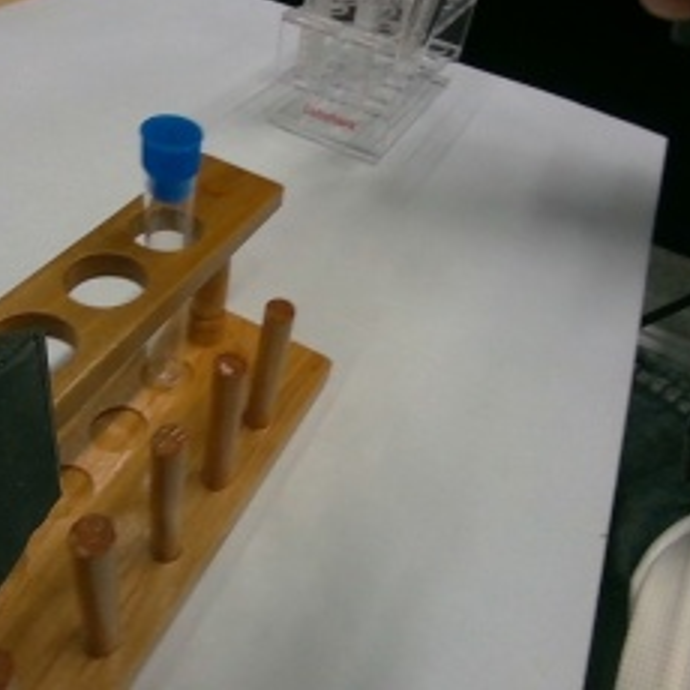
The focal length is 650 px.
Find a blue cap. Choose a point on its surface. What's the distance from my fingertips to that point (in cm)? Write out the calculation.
Where the fingertips would meet: at (364, 374), depth ~ 11.4 cm
Blue cap: at (169, 130), depth ~ 17.0 cm
Ahead = object depth - fingertip depth = 17.0 - 11.4 = 5.6 cm
Right of the fingertips ~ -4.6 cm
Down from the fingertips ~ -6.0 cm
Distance = sqrt(ahead**2 + right**2 + down**2) = sqrt(5.6**2 + (-4.6)**2 + (-6.0)**2) = 9.4 cm
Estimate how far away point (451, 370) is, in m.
0.30
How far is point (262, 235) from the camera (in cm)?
34.5
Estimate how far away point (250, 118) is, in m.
0.43
